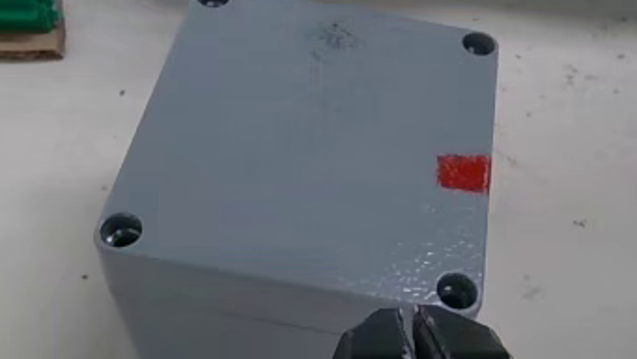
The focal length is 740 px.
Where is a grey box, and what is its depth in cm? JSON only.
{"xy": [303, 180], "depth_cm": 14.1}
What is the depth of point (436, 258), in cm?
13.4
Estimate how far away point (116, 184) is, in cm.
13.7
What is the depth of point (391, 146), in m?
0.15
